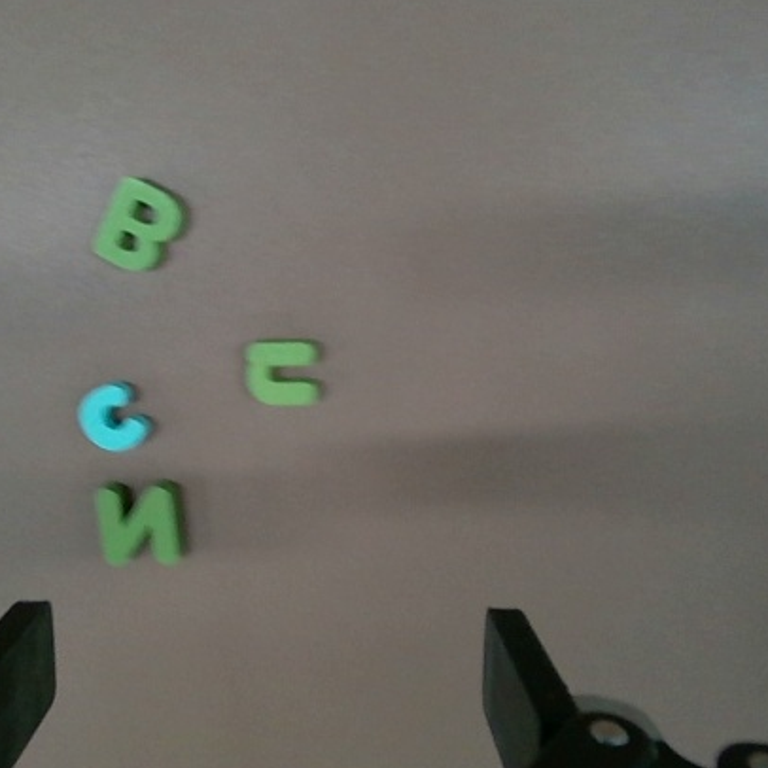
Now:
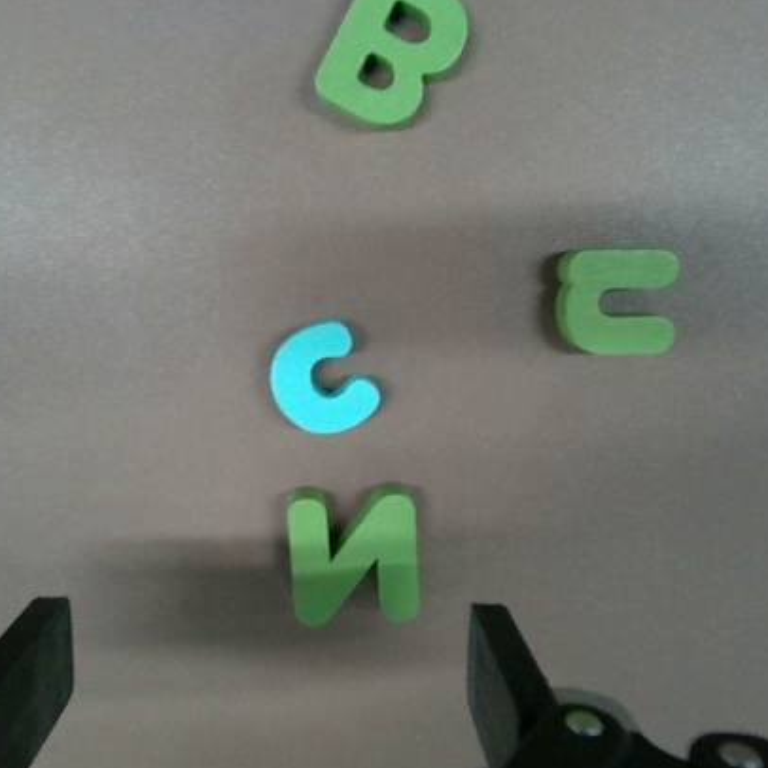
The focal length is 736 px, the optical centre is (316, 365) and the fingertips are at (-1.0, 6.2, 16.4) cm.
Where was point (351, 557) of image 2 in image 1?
[136, 525]
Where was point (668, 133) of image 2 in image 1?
[302, 274]
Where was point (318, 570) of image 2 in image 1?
[116, 533]
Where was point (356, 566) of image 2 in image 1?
[140, 530]
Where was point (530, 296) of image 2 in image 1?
[234, 368]
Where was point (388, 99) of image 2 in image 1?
[136, 256]
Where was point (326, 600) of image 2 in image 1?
[122, 550]
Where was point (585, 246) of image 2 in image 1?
[260, 339]
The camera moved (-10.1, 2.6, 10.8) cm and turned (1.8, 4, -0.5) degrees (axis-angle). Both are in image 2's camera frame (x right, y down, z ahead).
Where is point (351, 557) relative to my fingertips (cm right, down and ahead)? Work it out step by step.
Same point in image 1: (136, 525)
Lens distortion: small
Corrected for the turn = (136, 525) rotated by (-1.8, -4, 0.5) degrees = (77, 551)
Parallax in x = 77 - 351 = -274 px
Pixels from centre = 77 - 316 = -239 px
Depth = (focal length · move right - pixels from centre · move ahead) / parallax = (736 · (-10.1) - (-239) · 10.8) / (-274) = (-7433.6 - (-2581.2)) / (-274) = -4852.4 / (-274) = 17.7 cm
Right of the camera = (x - centre x) · depth / focal length = (351 - 316) · 17.7 / 736 = 0.8 cm
Down from the camera = (y - centre y) · depth / focal length = (557 - 365) · 17.7 / 736 = 4.6 cm
Offset = (right, down, depth) - fingertips = (0.8, 4.6, 17.7) - (-1.0, 6.2, 16.4) = (1.8, -1.6, 1.3) cm
Between the fingers? maybe
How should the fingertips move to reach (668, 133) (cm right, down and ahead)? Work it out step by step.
Same point in image 1: (302, 274)
Lens distortion: small
Corrected for the turn = (302, 274) rotated by (-1.8, -4, 0.5) degrees = (251, 297)
Parallax in x = 251 - 668 = -417 px
Pixels from centre = 251 - 316 = -65 px
Depth = (focal length · move right - pixels from centre · move ahead) / parallax = (736 · (-10.1) - (-65) · 10.8) / (-417) = (-7433.6 - (-702)) / (-417) = -6731.6 / (-417) = 16.1 cm
Right of the camera = (x - centre x) · depth / focal length = (668 - 316) · 16.1 / 736 = 7.7 cm
Down from the camera = (y - centre y) · depth / focal length = (133 - 365) · 16.1 / 736 = -5.1 cm
Offset = (right, down, depth) - fingertips = (7.7, -5.1, 16.1) - (-1.0, 6.2, 16.4) = (8.7, -11.3, -0.3) cm
Between the fingers? no
